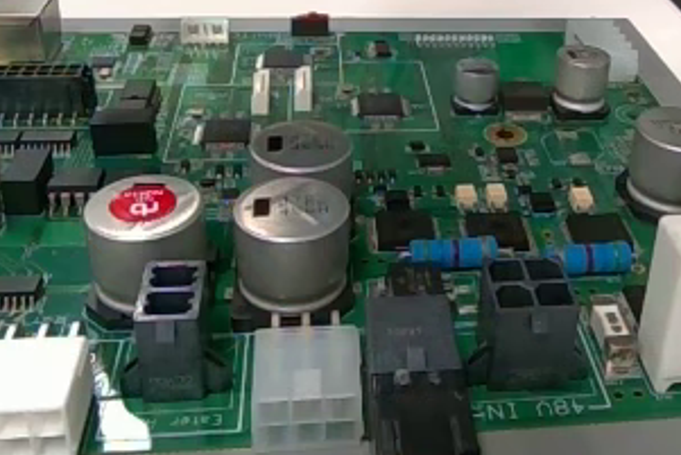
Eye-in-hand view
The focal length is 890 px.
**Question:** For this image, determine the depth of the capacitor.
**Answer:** 13.3 centimeters.

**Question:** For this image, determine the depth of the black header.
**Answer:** 12.2 centimeters.

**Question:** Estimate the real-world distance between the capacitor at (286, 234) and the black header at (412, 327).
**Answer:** 2.5 centimeters.

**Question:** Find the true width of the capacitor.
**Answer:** 1.7 centimeters.

